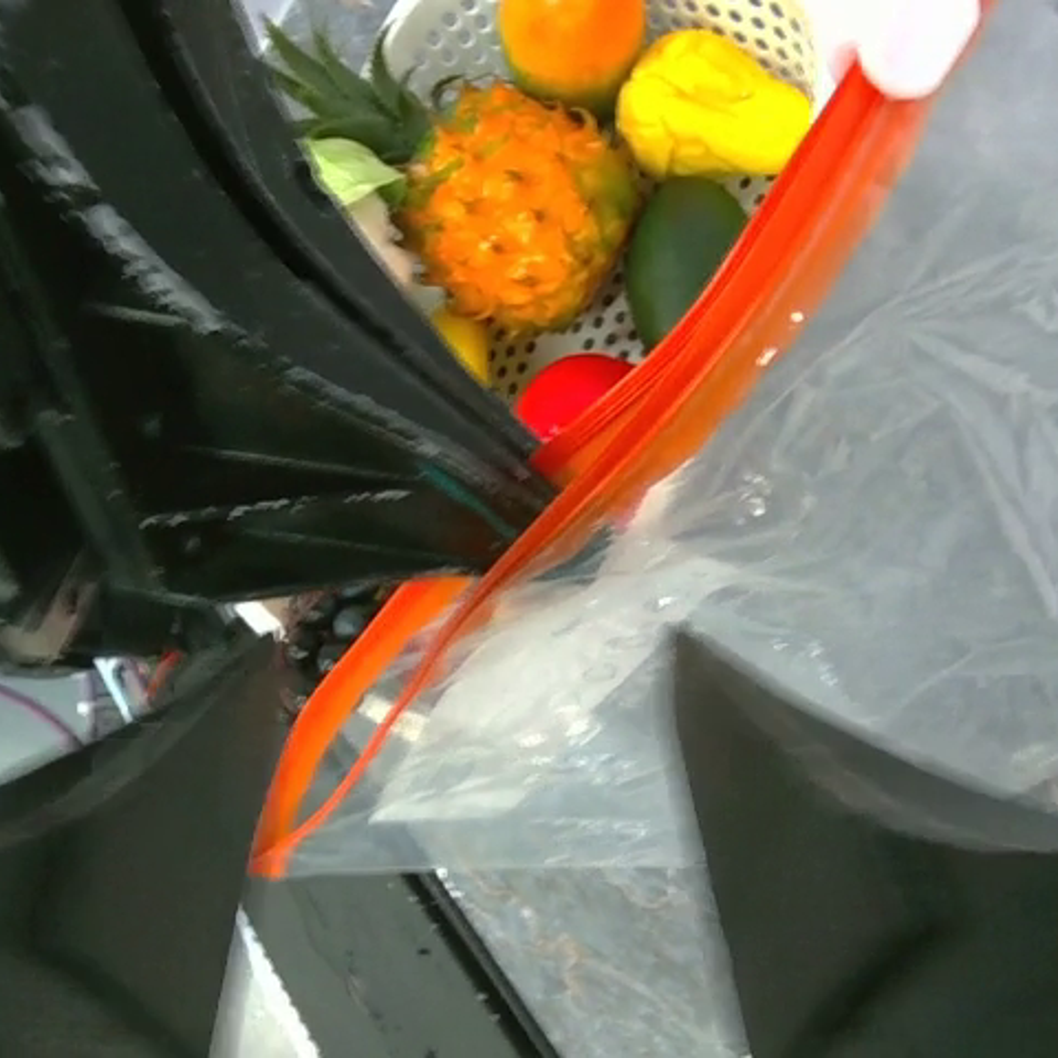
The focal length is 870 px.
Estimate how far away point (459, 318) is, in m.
0.410
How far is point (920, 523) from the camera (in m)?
0.357
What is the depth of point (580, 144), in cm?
36.2
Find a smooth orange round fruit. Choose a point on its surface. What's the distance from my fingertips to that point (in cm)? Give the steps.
Where the fingertips would meet: pixel (476, 651), depth: about 14.9 cm
Smooth orange round fruit: pixel (571, 49), depth: about 35.9 cm
Forward = object depth - fingertip depth = 35.9 - 14.9 = 21.0 cm
Right of the fingertips: about 3.7 cm
Down from the fingertips: about -22.3 cm
Straight-line distance = sqrt(forward^2 + right^2 + down^2) = sqrt(21.0^2 + 3.7^2 + (-22.3)^2) = 30.9 cm
